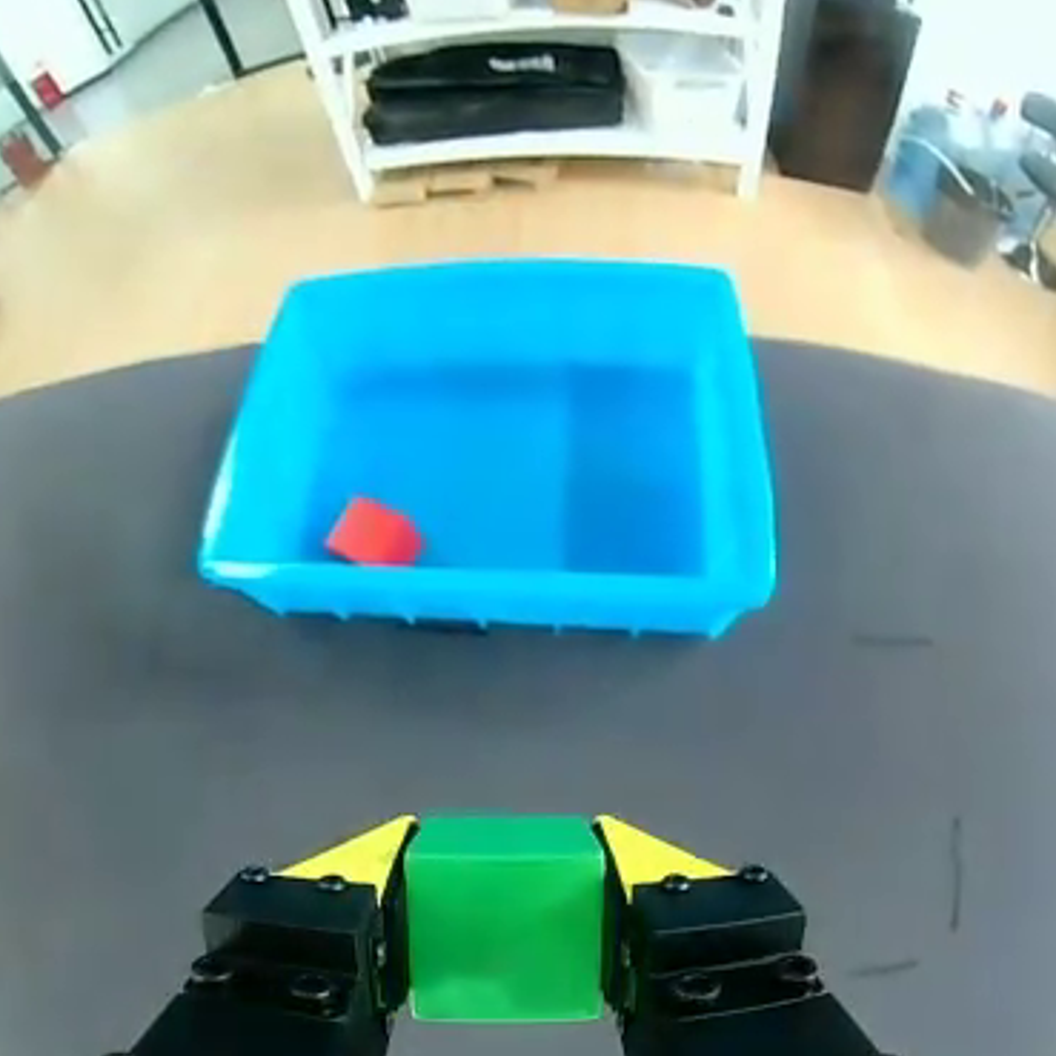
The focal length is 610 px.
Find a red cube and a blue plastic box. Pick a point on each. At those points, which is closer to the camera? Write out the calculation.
Red cube: pixel (373, 536), depth ≈ 26.6 cm
Blue plastic box: pixel (487, 582), depth ≈ 21.4 cm
Compare the depths: 21.4 < 26.6
Closer: blue plastic box
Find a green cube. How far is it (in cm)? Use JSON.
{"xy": [505, 931], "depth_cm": 9.1}
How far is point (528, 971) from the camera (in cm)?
9.0
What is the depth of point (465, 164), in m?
1.39
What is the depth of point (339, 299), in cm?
27.0
